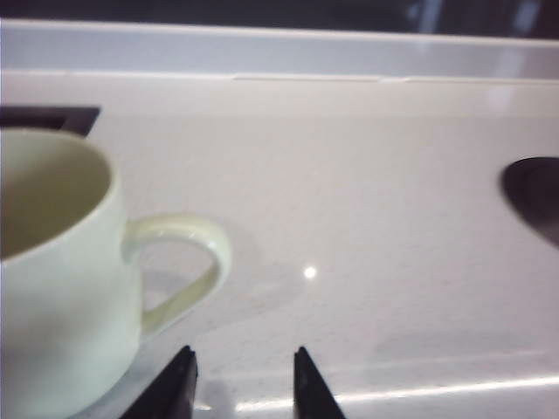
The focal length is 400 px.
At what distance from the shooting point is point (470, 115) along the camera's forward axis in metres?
0.453

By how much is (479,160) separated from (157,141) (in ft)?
0.960

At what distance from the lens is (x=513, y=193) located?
32.2 centimetres

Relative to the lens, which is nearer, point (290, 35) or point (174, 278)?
point (174, 278)

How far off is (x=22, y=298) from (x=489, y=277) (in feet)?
0.780

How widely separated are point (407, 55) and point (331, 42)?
0.102 meters

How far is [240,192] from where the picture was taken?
29.8cm

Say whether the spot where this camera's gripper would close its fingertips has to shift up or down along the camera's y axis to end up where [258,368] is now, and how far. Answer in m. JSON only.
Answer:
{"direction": "down", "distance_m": 0.036}

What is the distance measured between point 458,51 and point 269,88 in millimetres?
254

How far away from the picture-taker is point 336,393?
17.5cm

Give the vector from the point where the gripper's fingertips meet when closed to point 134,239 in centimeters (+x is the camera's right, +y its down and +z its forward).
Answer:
(-4.4, -2.6, 4.5)

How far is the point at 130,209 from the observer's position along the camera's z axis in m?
0.273

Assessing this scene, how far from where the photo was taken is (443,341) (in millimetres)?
202

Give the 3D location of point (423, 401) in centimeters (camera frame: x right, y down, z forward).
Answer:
(6.1, 8.5, 17.6)

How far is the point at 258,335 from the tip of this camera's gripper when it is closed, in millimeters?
104

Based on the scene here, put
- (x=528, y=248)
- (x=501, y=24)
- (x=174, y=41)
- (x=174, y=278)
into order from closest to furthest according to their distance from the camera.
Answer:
(x=174, y=278) < (x=528, y=248) < (x=174, y=41) < (x=501, y=24)

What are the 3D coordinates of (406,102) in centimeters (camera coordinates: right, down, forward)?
(14.5, -12.6, 47.4)

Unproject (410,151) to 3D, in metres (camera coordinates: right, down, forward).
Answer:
(0.118, -0.053, 0.371)

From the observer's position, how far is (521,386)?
18.4cm

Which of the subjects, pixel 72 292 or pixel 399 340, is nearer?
pixel 72 292

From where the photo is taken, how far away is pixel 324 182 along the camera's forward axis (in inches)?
12.52

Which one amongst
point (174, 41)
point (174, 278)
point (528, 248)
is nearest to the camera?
point (174, 278)

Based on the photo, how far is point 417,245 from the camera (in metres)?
0.261

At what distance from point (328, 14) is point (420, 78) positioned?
0.488 feet

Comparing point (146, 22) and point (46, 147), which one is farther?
point (146, 22)

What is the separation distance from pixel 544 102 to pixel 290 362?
19.79 inches

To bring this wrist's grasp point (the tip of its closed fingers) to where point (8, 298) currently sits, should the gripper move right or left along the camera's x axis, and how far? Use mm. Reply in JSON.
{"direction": "left", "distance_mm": 66}
